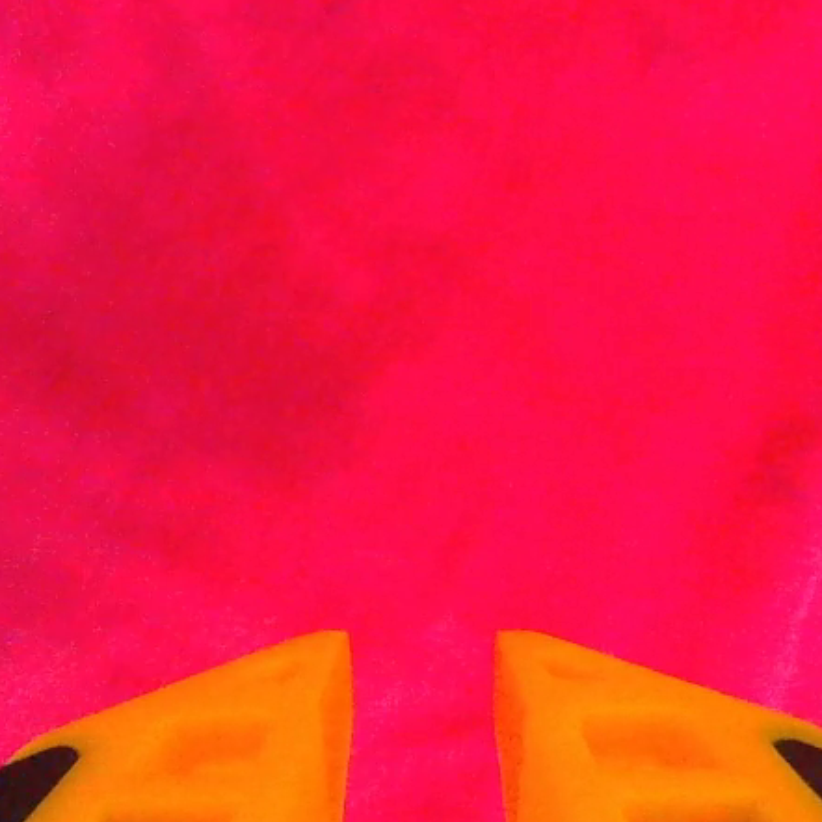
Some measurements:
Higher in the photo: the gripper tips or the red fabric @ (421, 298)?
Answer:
the red fabric @ (421, 298)
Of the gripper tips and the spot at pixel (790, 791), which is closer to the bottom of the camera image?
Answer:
the spot at pixel (790, 791)
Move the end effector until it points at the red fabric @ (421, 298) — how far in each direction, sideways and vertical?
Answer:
0.0 in to the left and 1.5 in up
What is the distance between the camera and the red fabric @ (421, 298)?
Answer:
4.2 in
